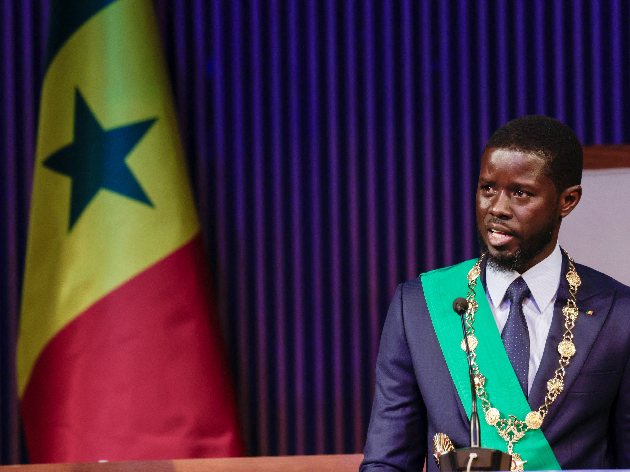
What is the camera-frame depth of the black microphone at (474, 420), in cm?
959.9
